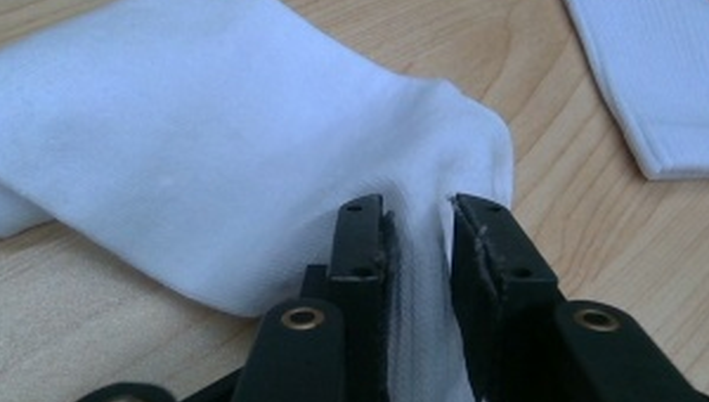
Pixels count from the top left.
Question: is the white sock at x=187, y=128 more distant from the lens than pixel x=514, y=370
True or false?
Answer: True

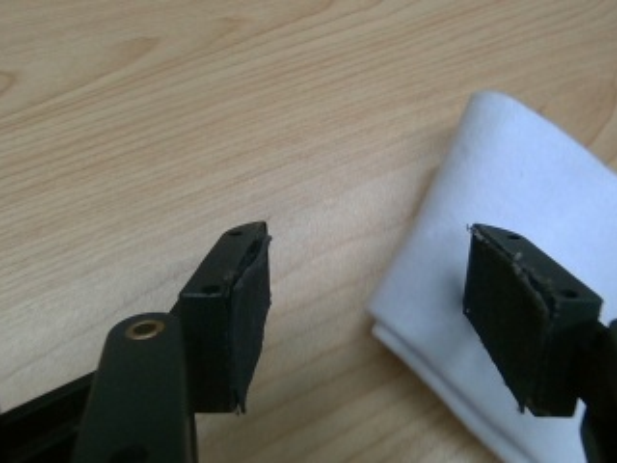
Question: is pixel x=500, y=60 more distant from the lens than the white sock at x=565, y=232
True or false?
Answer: True

